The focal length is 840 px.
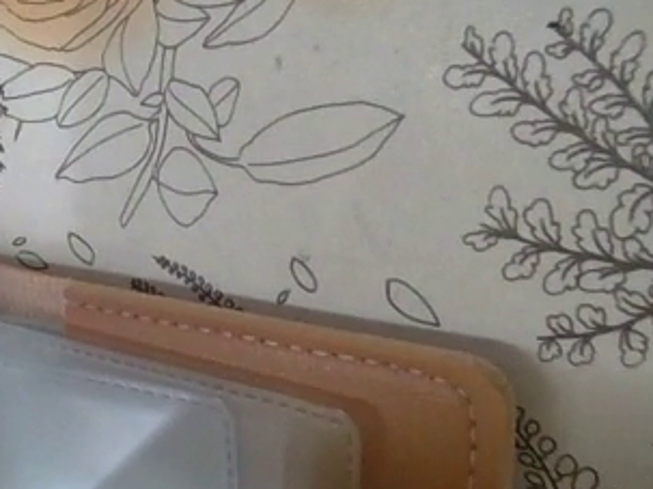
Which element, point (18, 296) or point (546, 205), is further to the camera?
point (18, 296)

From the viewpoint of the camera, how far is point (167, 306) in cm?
10.8

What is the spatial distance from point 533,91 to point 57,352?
7.1cm

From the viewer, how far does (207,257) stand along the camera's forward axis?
106 millimetres

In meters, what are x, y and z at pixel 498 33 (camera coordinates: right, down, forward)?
(0.016, -0.021, 0.085)

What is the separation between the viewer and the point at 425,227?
9.3 centimetres

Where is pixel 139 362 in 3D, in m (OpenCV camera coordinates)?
(-0.025, 0.016, 0.109)

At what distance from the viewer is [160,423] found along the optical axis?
10.6 centimetres

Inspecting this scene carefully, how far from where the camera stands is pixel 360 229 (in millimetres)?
96

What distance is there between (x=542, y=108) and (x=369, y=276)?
26 millimetres

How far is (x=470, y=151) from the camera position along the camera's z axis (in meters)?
0.089

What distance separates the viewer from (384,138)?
9.3 cm

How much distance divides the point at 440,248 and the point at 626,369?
2.1 cm

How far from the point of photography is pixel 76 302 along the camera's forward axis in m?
0.114

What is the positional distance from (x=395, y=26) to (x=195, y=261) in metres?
0.038

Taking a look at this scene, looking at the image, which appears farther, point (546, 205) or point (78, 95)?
point (78, 95)

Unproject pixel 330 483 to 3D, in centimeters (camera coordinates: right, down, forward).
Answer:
(0.0, 2.7, 9.8)

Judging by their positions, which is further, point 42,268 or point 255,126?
point 42,268

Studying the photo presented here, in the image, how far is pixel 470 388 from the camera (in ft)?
0.298

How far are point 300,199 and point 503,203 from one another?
2.3cm
